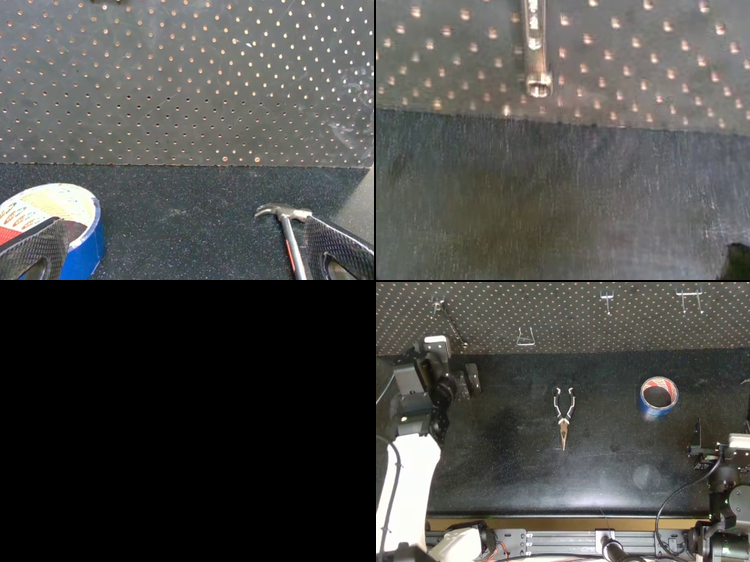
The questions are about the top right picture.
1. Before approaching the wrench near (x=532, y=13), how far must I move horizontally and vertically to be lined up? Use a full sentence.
Relative to where the gripper currently aims, the wrench near (x=532, y=13) lies 0.4 inches to the left and 1.9 inches up.
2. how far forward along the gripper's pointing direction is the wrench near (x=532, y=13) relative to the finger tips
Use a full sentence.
The approach depth from the fingertips to the wrench near (x=532, y=13) is about 4.7 inches.
